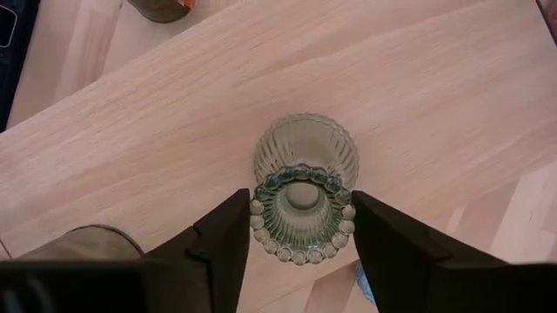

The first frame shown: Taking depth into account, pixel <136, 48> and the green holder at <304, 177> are 316 millimetres apart.
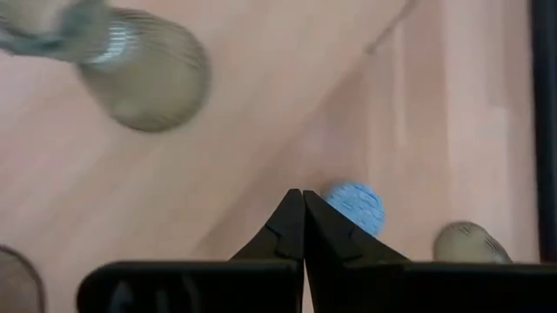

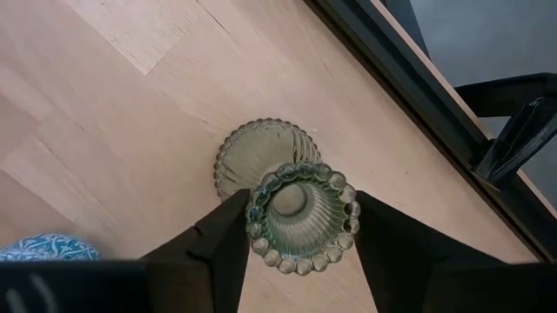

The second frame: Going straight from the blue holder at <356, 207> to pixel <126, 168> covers 208 millimetres.
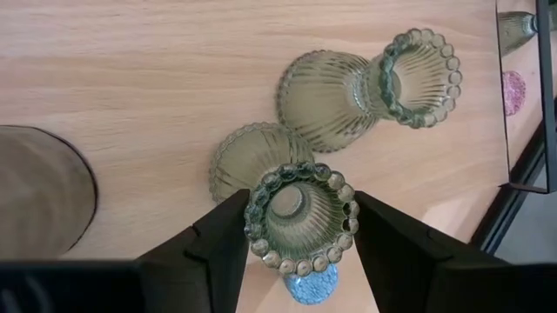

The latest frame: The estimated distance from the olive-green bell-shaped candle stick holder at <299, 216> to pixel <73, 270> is 84 millimetres.
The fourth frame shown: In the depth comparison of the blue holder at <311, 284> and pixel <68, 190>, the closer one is pixel <68, 190>.
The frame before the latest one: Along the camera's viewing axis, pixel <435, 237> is 69 millimetres out.
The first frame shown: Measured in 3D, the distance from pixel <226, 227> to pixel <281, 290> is 151 millimetres.
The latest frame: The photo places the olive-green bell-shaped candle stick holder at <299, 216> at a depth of 110 millimetres.
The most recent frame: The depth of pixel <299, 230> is 107 millimetres.
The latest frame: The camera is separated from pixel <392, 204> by 218 millimetres.
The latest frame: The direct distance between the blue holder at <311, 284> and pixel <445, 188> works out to 182 millimetres.
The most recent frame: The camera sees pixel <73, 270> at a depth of 34 millimetres.
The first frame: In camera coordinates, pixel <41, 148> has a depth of 191 millimetres.
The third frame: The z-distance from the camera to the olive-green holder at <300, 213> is 109 millimetres.
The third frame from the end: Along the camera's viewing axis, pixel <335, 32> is 176 millimetres out.
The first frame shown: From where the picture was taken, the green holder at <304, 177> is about 103 millimetres away.
